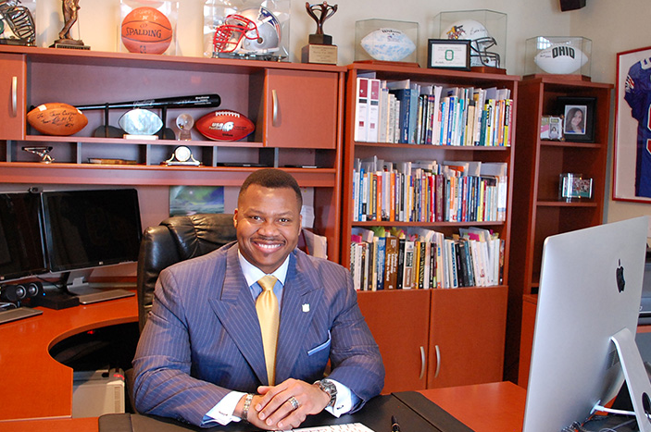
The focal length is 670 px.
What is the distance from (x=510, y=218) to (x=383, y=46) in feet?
3.85

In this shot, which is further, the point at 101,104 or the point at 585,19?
the point at 585,19

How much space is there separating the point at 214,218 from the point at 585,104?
7.98ft

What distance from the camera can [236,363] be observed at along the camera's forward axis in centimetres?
189

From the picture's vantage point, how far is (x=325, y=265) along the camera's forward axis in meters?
2.11

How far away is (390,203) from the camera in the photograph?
353 cm

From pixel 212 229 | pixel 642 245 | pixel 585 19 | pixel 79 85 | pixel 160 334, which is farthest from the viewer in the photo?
pixel 585 19

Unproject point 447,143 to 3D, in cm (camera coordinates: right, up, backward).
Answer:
(65, 39, -362)

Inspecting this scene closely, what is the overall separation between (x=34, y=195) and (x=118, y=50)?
889 millimetres

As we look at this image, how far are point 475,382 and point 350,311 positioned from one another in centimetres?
186

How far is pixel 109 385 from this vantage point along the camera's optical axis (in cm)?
279

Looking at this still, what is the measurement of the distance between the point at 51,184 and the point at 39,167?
30 centimetres

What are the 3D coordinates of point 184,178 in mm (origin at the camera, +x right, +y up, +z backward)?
(-689, 181, -3265)

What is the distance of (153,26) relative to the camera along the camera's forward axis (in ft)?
10.3

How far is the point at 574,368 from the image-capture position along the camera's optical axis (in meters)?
1.31

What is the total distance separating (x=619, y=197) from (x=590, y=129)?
414 millimetres

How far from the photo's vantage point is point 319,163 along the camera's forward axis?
11.9ft

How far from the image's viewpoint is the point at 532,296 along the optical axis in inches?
144

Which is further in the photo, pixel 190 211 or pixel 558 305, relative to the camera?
pixel 190 211

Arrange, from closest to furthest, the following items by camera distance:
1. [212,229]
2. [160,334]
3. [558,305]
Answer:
[558,305] → [160,334] → [212,229]

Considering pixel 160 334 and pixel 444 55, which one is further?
pixel 444 55

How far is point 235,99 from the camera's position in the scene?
3542mm

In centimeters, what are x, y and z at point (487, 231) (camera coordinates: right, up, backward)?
(88, -9, -368)
